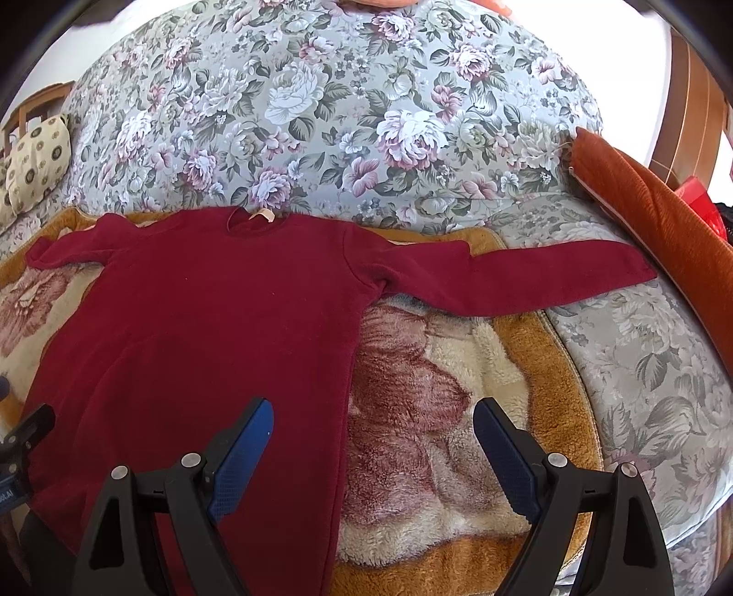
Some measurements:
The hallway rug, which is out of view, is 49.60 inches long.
closer to camera: the spot at <125, 311> or the spot at <214, 168>?
spot at <125, 311>
10 cm: is the spot at <593, 364> farther than that from the camera? Return a boolean.
True
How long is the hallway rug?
The hallway rug is 49.60 inches long.
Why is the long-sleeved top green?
The long-sleeved top isn't green; it is dark red.
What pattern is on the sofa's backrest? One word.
Floral
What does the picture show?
A dark red long-sleeved top is spread out on a sofa, with black gripper fingers in the foreground.
What's nearer the camera in this picture, the spot at <588, 310> or the grey floral upholstered sofa @ <366, 114>?
spot at <588, 310>
